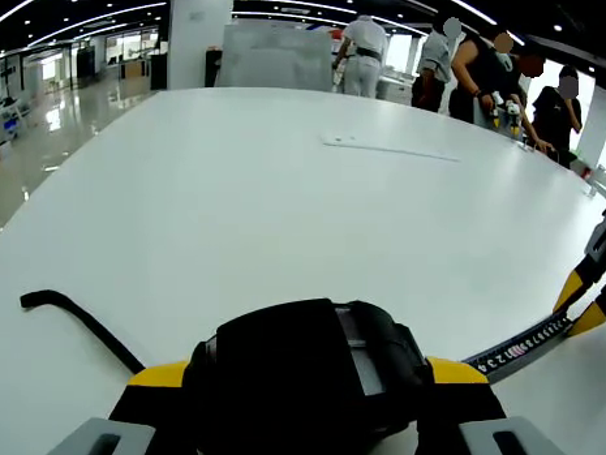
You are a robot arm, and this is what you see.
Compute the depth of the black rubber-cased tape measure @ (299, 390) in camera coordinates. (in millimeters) I'd say 60 millimeters.
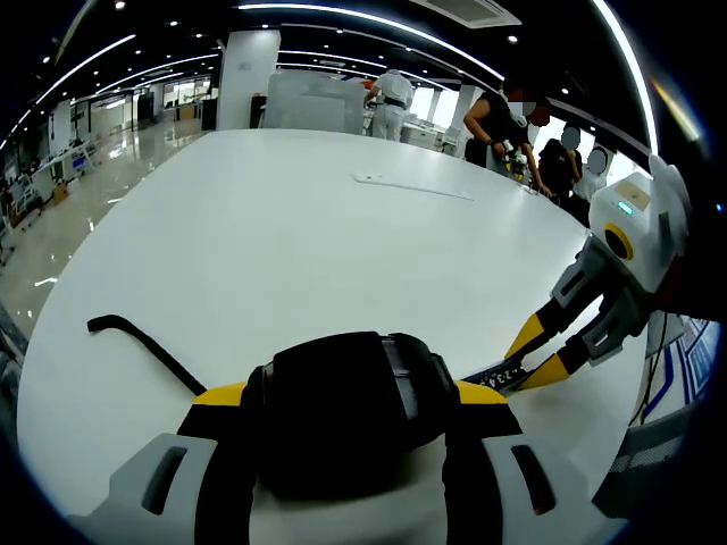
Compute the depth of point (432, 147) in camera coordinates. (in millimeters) I'd say 3103 millimeters.
